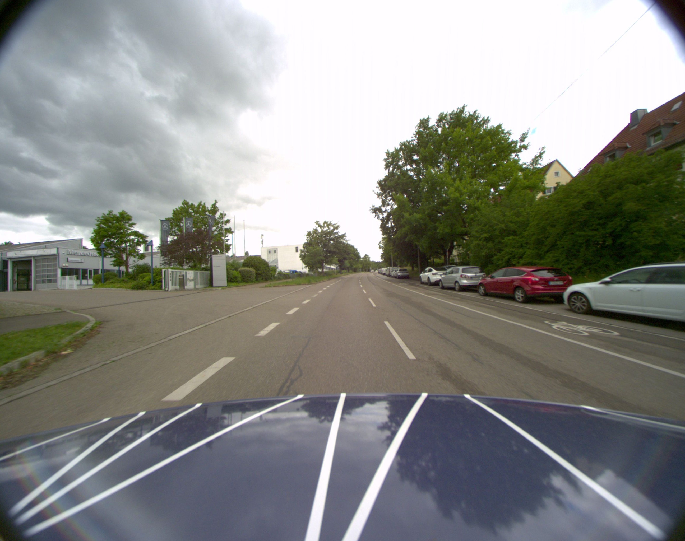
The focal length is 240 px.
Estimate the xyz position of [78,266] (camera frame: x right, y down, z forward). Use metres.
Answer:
(-37.24, -0.98, 33.80)

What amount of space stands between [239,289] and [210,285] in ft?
20.5

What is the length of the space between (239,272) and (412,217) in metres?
19.9

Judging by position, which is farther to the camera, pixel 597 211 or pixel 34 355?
pixel 597 211

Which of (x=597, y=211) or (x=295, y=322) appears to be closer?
(x=295, y=322)

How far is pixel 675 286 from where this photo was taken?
5.10m

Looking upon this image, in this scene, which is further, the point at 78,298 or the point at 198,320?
the point at 78,298

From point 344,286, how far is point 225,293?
1066cm

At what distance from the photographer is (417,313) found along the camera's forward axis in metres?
8.66

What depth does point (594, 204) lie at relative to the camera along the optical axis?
10.5 metres

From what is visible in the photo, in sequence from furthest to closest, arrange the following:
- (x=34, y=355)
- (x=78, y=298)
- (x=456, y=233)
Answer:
1. (x=456, y=233)
2. (x=78, y=298)
3. (x=34, y=355)

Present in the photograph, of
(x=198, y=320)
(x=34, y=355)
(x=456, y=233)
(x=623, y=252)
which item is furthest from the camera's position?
(x=456, y=233)

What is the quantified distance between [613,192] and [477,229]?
7881 mm

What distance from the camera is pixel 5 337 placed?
612cm

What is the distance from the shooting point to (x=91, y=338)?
6.21 m

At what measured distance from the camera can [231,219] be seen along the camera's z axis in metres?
35.2

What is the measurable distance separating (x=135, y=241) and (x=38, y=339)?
26144 mm

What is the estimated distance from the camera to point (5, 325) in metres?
7.24

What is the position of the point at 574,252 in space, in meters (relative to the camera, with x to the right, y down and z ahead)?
(10.42, -0.94, 10.87)

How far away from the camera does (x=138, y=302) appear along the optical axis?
13682mm

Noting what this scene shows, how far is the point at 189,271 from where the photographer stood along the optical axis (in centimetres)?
2249

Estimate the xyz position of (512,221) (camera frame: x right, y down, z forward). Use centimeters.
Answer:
(1162, -355, 1661)

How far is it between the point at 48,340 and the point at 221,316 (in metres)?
4.26
